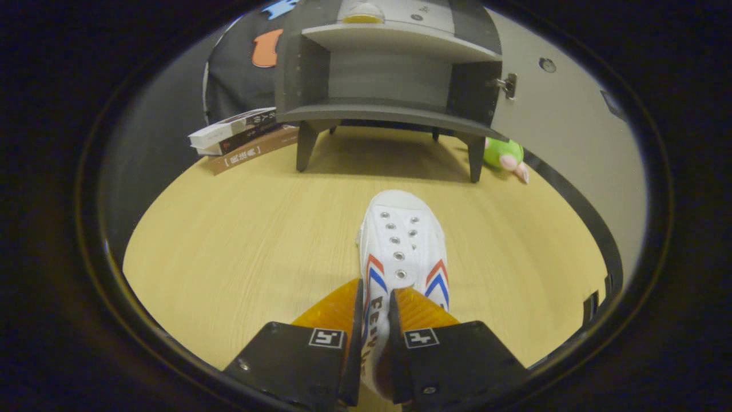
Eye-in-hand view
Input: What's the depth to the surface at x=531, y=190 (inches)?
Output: 14.4 in
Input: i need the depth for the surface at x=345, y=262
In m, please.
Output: 0.191 m
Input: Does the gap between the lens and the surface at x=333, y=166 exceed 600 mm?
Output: no
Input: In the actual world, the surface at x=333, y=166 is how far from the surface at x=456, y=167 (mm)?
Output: 278 mm
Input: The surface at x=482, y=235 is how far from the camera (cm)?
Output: 23.3 cm
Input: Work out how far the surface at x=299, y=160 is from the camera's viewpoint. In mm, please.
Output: 313 mm
